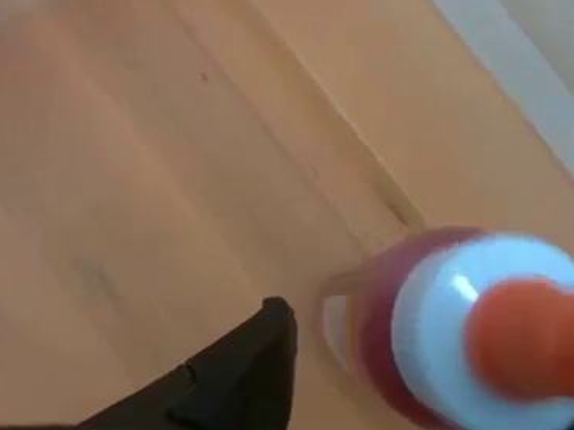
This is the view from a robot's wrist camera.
Are the gripper fingertips closer than 3 in to the orange-capped bottle at (471, 326)?
yes
